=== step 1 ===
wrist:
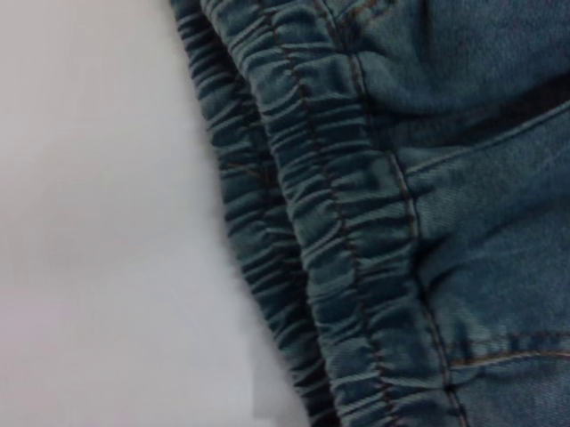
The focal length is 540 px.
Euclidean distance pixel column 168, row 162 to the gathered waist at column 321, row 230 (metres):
0.07
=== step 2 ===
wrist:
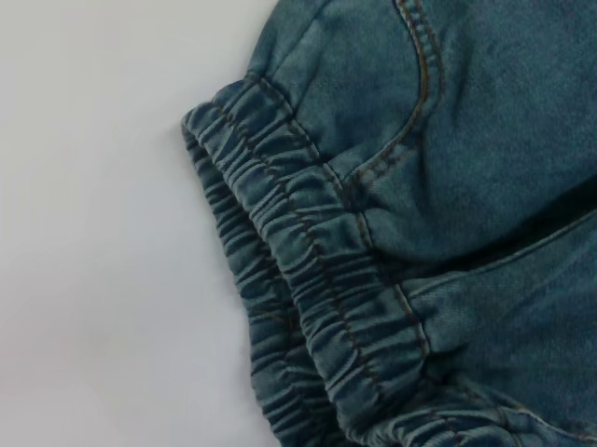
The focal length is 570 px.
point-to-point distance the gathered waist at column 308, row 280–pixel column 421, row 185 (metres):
0.07
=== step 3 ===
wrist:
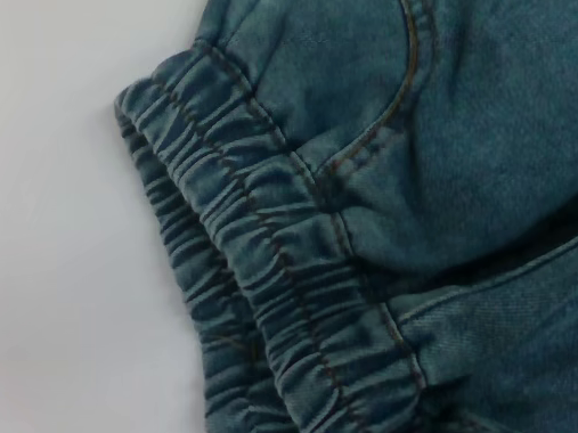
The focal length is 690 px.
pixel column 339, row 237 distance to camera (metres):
0.25
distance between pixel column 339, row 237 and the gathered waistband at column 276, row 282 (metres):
0.03
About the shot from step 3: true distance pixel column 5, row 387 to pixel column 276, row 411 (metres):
0.11
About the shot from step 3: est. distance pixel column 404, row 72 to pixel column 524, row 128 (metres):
0.05
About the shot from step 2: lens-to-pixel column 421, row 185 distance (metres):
0.26
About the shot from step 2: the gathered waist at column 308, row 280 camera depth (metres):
0.25
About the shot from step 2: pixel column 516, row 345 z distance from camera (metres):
0.23
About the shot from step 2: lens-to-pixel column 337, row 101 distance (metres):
0.27
